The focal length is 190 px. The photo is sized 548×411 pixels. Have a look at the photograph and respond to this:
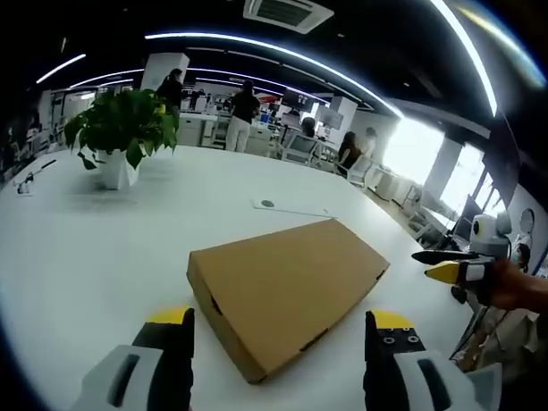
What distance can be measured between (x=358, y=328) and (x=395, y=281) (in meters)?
0.219

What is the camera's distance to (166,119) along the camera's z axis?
403 mm

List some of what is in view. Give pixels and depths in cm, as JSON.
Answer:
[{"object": "closed shoe box", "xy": [285, 290], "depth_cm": 19.1}]

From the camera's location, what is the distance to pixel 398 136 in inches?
157.02

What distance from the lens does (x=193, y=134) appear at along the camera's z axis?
270.1cm

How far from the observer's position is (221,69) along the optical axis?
4.306 m

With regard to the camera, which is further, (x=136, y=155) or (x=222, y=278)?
(x=136, y=155)

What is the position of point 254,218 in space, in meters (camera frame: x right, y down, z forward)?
(-0.049, 0.032, 0.470)

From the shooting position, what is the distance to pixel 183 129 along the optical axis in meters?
2.604

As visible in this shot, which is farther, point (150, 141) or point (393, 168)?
point (393, 168)

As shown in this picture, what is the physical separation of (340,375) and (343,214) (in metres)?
0.549

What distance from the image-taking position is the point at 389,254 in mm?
502

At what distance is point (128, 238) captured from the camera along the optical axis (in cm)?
28.5

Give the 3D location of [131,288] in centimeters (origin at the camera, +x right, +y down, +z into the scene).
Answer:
(-22.0, 11.9, 20.6)

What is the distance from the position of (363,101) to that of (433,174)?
2.812 metres

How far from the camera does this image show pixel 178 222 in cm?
37.6

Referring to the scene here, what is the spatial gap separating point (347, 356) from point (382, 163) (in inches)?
201.13

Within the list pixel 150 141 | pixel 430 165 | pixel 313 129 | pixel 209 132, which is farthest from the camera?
pixel 430 165
